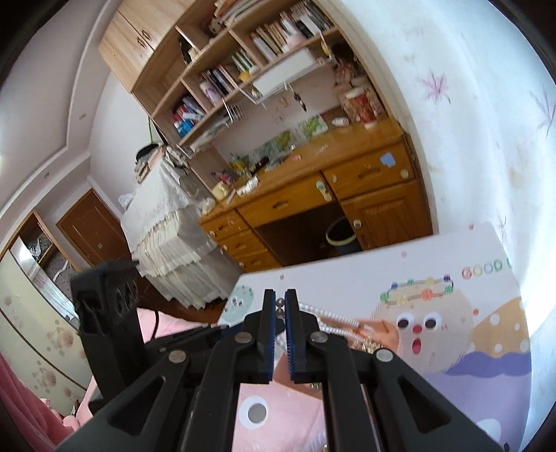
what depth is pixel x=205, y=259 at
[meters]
1.37
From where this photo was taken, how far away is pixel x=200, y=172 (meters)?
1.31
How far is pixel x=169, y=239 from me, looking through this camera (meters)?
1.34
